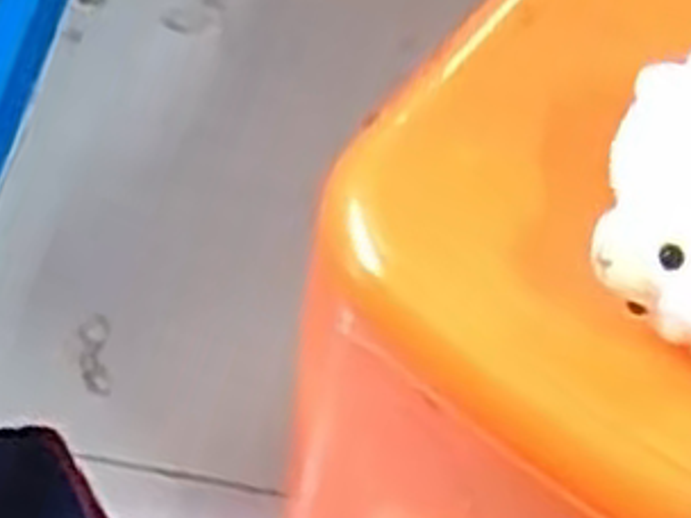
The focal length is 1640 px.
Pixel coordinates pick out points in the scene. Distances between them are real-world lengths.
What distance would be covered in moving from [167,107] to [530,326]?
1.670ft

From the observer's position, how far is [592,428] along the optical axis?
525 mm

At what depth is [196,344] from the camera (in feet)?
3.030

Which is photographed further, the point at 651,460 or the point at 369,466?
the point at 369,466

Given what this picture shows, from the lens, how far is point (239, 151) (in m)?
0.990

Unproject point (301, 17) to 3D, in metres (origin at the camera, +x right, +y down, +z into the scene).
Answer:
(-0.027, -0.149, 1.031)

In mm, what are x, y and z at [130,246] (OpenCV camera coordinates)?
(-124, -7, 958)

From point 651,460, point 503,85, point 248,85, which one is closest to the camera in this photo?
point 651,460

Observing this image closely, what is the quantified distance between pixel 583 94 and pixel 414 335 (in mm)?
117

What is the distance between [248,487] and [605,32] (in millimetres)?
363

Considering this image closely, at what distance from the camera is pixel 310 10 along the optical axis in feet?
3.390

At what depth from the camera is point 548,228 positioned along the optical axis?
1.863ft

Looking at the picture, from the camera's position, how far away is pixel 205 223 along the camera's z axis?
962 millimetres

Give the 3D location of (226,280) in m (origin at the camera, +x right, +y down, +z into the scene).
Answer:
(-0.068, 0.012, 0.938)

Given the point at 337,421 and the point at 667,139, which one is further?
the point at 337,421

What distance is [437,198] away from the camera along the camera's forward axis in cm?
58.0

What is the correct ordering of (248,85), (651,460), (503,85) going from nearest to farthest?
1. (651,460)
2. (503,85)
3. (248,85)

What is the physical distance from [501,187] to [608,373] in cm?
8.4

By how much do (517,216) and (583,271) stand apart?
32mm

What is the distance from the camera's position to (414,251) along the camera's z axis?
0.567 metres

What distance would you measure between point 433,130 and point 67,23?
19.74 inches

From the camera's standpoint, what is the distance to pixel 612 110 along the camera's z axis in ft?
1.953

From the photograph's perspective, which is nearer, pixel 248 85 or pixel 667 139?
pixel 667 139
